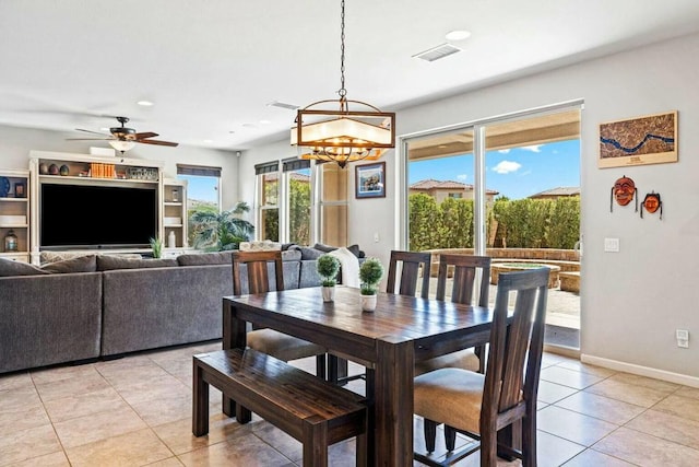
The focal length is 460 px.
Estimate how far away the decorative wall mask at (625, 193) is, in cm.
393.8
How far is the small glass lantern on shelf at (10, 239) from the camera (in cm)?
712.5
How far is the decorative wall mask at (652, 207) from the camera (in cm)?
377.3
